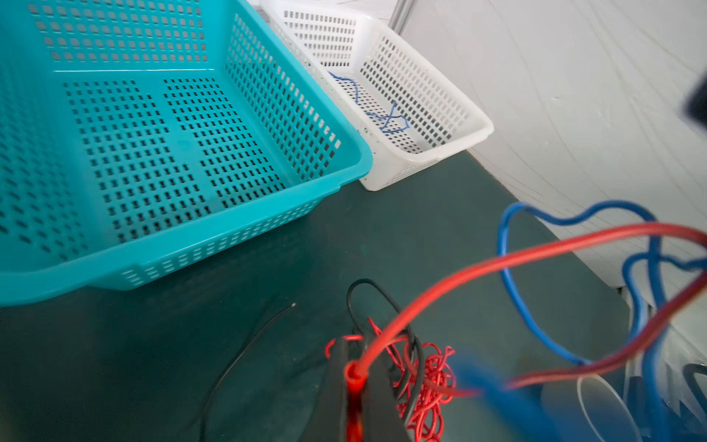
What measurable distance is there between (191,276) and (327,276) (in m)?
0.13

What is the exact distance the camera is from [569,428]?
239 mm

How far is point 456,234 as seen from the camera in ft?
1.27

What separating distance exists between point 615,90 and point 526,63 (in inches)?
5.78

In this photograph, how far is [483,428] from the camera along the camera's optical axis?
0.24 meters

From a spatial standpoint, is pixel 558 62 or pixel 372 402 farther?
pixel 558 62

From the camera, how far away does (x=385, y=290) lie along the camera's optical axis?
0.29 meters

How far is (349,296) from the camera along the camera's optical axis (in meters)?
0.27

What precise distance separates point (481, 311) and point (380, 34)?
0.50m

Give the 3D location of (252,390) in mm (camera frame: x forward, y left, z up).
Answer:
(198, 77, -133)

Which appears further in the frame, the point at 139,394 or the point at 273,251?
the point at 273,251

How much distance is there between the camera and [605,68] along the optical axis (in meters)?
0.41

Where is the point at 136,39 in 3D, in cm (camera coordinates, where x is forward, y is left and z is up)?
(31.6, 27.2, 20.6)

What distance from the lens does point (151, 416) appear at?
17.1cm

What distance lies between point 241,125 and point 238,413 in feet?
1.02

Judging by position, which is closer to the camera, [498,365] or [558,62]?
[498,365]

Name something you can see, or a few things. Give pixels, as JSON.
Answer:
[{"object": "red cable", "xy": [498, 260]}]

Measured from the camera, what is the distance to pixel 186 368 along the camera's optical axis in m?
0.19
